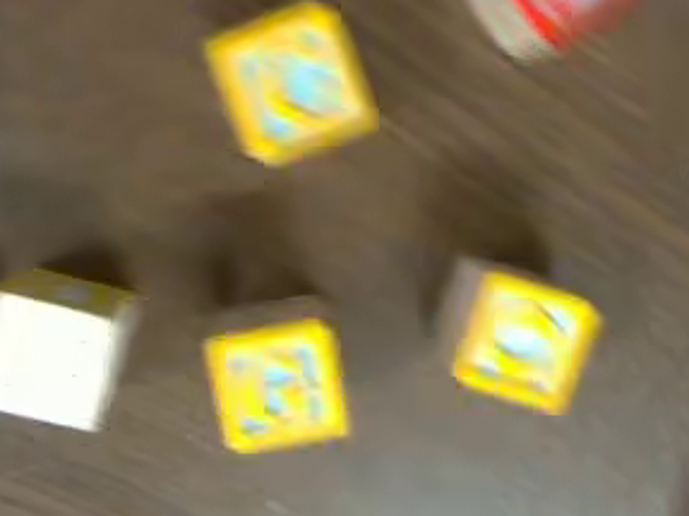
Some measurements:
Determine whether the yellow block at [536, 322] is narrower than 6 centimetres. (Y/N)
Y
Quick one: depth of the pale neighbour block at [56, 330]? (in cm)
19.2 centimetres
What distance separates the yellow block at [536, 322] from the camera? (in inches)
8.0 inches
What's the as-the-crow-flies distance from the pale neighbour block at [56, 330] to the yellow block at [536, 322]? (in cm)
12.2 centimetres
